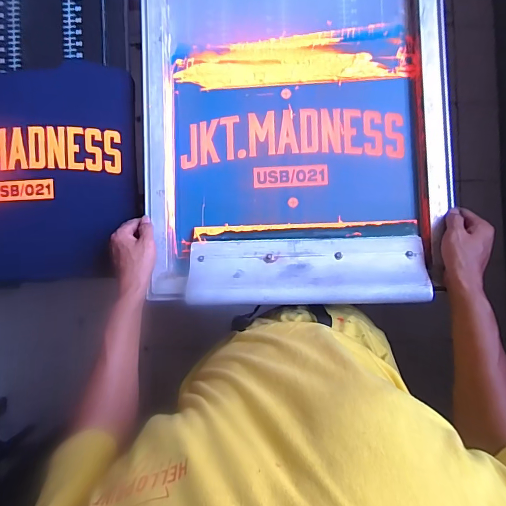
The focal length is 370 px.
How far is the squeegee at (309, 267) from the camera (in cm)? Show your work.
Endpoints: (188, 264), (426, 264)
Real span ≈ 35.9 cm
Span in the image = 426 - 188 = 238 px
Depth = focal length × real span / span in the image = 370 × 35.9 / 238 = 55.8 cm
